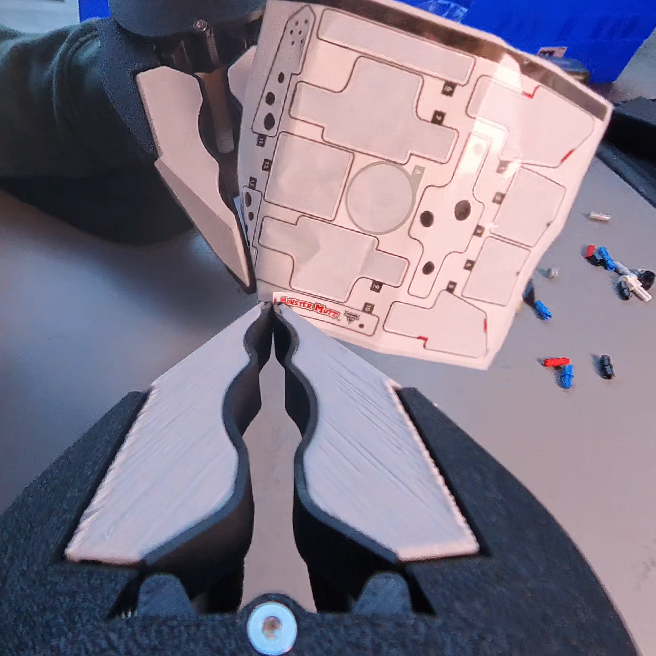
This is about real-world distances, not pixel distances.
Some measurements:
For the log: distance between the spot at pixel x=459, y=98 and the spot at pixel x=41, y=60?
0.283 m

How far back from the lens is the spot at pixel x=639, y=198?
0.444 m

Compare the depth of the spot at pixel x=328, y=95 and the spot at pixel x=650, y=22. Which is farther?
The spot at pixel x=650, y=22

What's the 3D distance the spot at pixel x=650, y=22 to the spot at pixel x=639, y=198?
0.331 m

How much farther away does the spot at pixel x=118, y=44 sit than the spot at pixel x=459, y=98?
0.041 m

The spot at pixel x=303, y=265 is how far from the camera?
0.155 m

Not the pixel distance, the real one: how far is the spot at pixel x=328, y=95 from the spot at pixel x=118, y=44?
0.113 m

